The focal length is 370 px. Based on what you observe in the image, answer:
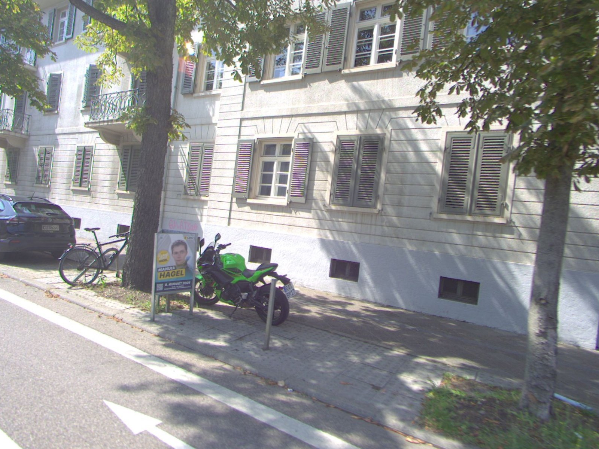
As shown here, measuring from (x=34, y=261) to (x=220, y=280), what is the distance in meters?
6.05

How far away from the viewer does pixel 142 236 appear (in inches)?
256

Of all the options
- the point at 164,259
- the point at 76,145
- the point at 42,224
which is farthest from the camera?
the point at 76,145

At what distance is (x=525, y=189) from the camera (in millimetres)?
7334

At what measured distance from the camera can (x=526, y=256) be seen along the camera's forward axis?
286 inches

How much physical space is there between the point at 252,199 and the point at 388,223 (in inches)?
159

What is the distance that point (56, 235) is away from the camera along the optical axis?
875 centimetres

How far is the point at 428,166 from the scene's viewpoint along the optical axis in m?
8.26

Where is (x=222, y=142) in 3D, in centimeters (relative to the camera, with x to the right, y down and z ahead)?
(-238, -240, 1130)

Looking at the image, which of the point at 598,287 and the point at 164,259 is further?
the point at 598,287

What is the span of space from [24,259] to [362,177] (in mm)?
8605

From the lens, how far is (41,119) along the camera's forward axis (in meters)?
17.6

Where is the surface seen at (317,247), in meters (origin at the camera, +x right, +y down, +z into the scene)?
(0.44, 0.56, 9.37)

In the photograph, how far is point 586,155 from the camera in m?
3.84

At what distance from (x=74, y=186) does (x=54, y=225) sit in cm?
802

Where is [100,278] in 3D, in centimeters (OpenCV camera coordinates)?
(-383, 99, 694)

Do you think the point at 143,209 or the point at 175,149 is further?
the point at 175,149

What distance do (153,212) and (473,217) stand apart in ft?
20.6

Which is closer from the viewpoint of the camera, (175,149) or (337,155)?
(337,155)

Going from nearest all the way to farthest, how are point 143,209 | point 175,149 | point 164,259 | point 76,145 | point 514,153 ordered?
point 514,153
point 164,259
point 143,209
point 175,149
point 76,145

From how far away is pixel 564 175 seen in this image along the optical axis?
363cm

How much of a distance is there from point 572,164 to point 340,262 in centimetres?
622

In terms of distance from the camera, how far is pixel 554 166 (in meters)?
3.52
